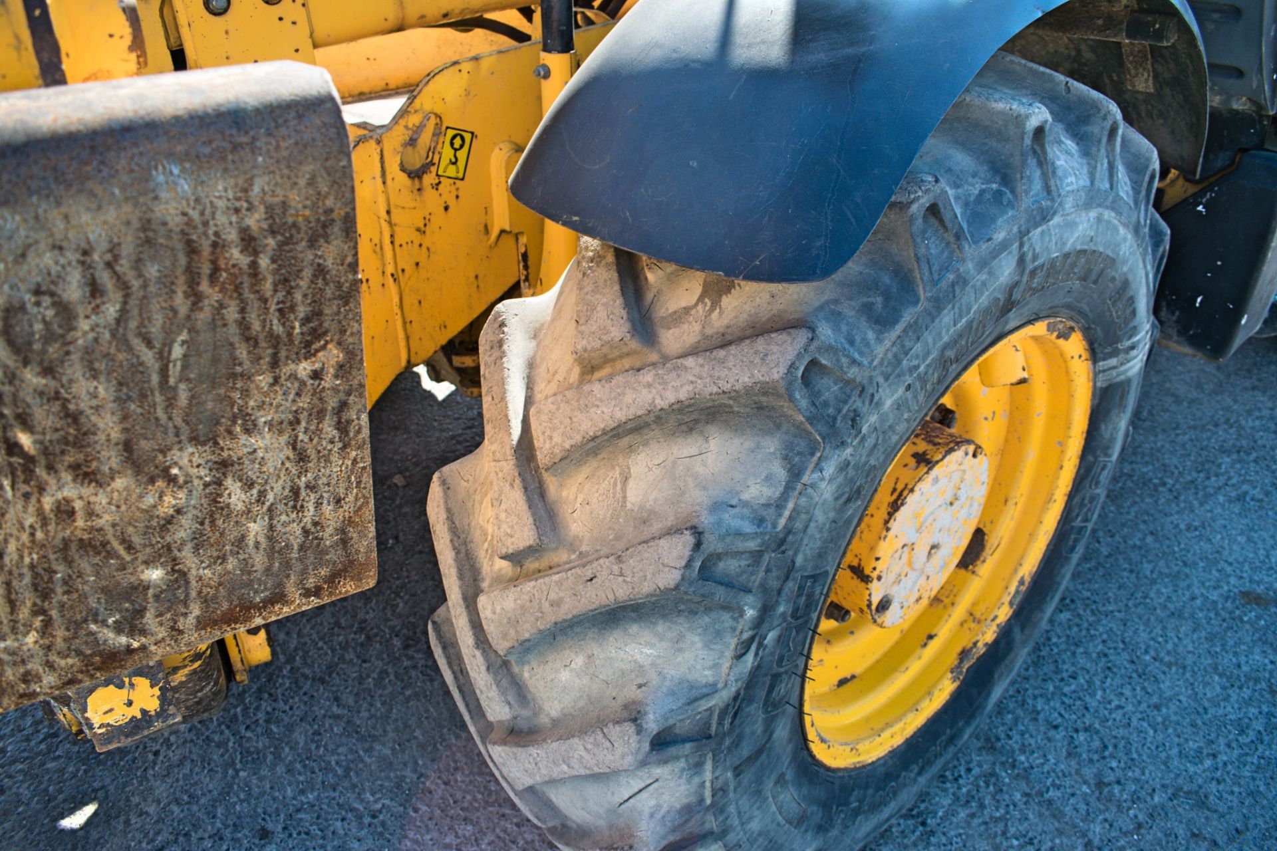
Input: Estimate the camera's range to the yellow wheel rim. Answer in a sentence.
Output: In this image, the depth of the yellow wheel rim is roughly 4.8ft.
Input: Next: overall length of the yellow wheel rim. Answer in a sentence.
Output: The longest visible dimension of the yellow wheel rim is 1.8ft.
